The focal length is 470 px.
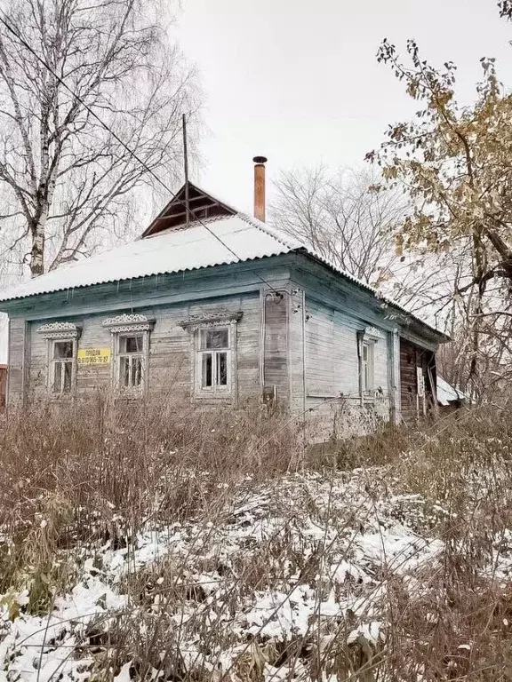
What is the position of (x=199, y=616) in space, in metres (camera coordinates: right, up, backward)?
(-0.28, -1.36, -2.31)

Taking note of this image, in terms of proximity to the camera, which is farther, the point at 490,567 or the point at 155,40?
the point at 155,40

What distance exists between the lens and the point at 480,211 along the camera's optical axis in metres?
4.75

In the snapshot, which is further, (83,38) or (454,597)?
(83,38)

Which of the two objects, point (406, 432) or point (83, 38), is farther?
point (83, 38)

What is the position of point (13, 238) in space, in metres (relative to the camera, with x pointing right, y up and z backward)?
(-8.25, 3.50, -16.03)

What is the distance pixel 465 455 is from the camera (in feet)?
17.2

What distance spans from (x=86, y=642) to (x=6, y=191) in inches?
664

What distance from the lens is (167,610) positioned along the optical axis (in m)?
2.11

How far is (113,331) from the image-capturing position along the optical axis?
10.7 meters

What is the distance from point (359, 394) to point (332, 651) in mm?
9664

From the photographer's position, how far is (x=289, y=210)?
968 inches

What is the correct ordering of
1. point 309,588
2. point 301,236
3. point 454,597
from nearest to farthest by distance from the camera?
point 454,597 < point 309,588 < point 301,236

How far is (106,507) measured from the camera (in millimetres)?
3395

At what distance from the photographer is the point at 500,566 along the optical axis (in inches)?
129

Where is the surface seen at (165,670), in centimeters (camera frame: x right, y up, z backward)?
(-39, -141, -202)

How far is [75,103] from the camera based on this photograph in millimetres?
15094

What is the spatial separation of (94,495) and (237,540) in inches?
44.0

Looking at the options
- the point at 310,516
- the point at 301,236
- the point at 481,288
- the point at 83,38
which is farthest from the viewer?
the point at 301,236

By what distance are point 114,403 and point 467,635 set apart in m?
3.22

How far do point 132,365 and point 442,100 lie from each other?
7789mm

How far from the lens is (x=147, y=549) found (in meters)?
3.24

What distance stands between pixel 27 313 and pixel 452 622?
40.2 feet
